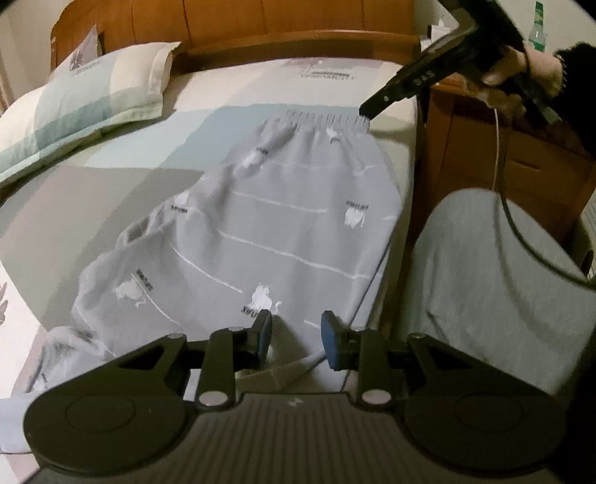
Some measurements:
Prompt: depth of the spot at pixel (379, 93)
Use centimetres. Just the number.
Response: 24.3

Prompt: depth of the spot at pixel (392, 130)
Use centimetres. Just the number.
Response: 31.4

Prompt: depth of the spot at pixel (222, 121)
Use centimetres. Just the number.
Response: 37.8

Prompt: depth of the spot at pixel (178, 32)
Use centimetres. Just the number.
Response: 60.9

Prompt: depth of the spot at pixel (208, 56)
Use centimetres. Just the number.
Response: 64.5

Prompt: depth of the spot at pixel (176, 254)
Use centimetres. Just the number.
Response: 22.0

